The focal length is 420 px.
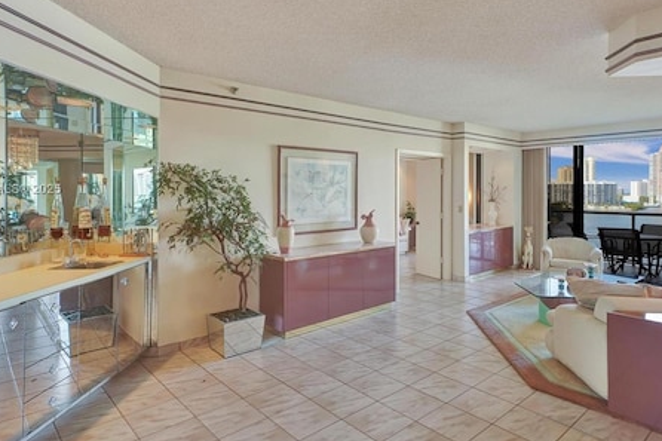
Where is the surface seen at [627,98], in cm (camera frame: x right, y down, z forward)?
(345, -142, 464)

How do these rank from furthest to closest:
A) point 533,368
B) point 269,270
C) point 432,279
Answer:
1. point 432,279
2. point 269,270
3. point 533,368

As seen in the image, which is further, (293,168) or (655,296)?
(293,168)

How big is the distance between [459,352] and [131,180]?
329 cm

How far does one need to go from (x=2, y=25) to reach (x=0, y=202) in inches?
41.0

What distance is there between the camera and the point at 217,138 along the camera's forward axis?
4138 mm

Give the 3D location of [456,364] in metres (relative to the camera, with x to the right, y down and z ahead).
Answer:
(1.08, 1.21, 3.62)

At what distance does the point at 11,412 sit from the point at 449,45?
355 centimetres

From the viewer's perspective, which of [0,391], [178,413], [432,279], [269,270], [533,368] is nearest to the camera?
[0,391]

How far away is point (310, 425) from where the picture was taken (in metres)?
2.75

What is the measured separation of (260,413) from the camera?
2.91 m

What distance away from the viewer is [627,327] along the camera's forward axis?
2.68 metres

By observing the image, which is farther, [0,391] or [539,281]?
[539,281]

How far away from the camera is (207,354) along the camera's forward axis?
3.91m

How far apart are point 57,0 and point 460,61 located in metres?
2.92

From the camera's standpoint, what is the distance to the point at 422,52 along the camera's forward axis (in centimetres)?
325

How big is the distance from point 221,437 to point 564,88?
174 inches

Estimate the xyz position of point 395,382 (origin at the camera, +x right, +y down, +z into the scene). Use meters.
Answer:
(0.51, 1.24, 3.31)

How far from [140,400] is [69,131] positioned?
1.98 m

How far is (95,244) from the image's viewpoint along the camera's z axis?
3445mm

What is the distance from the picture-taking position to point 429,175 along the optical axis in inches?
274

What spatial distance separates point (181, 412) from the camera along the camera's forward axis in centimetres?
294

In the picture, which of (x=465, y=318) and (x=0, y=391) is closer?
(x=0, y=391)
